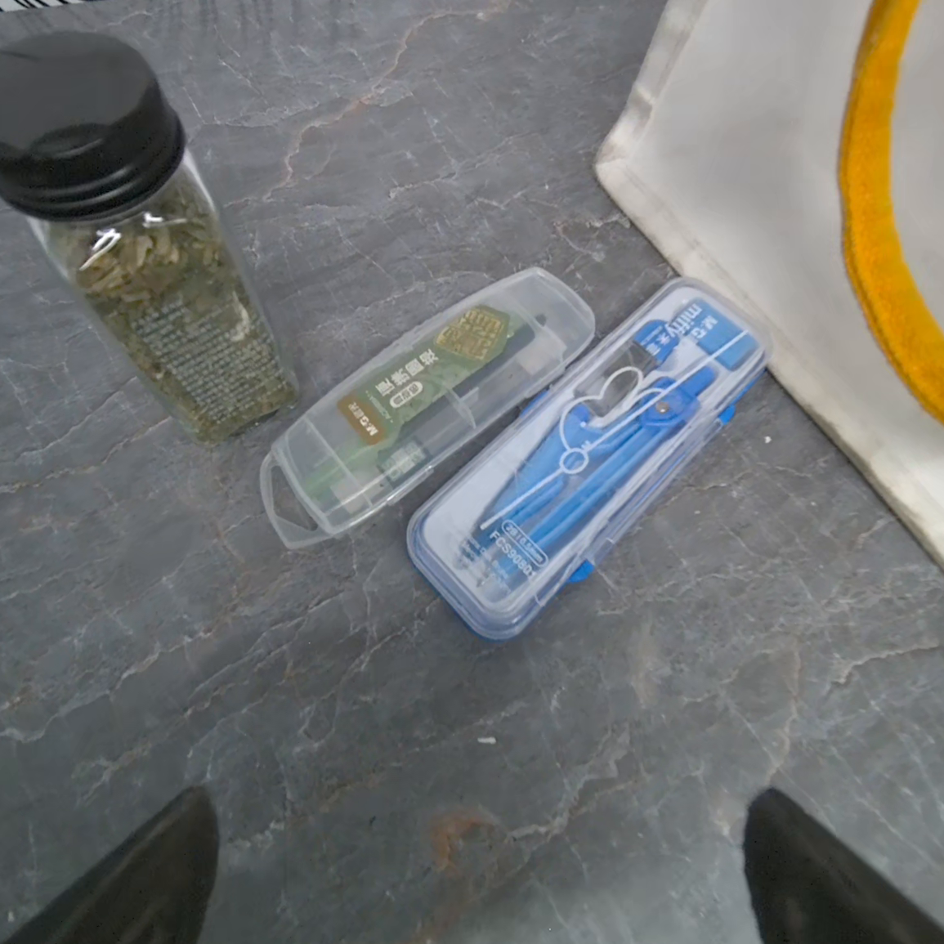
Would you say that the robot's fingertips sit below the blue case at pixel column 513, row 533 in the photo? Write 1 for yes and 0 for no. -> 1
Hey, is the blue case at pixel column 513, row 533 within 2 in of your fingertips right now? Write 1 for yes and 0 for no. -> 0
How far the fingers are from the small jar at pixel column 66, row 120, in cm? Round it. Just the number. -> 15
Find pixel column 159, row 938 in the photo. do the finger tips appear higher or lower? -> higher
